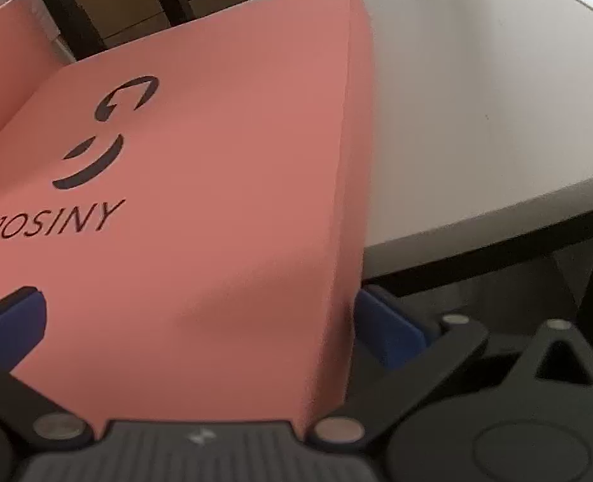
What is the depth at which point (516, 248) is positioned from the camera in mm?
179

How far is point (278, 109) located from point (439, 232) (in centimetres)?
8.9

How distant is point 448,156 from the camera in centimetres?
20.6

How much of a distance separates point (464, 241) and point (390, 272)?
0.032m

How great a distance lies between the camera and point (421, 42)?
0.282 metres

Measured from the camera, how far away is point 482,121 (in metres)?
0.215

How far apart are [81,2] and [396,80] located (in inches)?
33.89

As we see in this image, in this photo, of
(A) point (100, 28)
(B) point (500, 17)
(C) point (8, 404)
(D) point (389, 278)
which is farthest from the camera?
(A) point (100, 28)

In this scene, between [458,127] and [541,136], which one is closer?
[541,136]

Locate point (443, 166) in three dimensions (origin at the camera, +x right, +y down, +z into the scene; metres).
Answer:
(0.066, -0.031, 0.203)

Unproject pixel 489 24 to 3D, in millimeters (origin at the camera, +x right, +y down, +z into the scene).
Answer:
(135, -135, 274)

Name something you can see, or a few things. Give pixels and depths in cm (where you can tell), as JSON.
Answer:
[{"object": "bare table", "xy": [529, 85], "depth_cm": 22.1}, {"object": "lid", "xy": [186, 181]}]

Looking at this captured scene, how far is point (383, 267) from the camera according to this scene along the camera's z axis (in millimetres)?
187

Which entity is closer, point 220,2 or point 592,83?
point 592,83

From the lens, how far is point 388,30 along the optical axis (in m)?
0.305

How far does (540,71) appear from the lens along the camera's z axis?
0.227m

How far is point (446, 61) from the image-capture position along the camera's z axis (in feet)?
0.848

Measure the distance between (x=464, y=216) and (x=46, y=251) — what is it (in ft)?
0.549
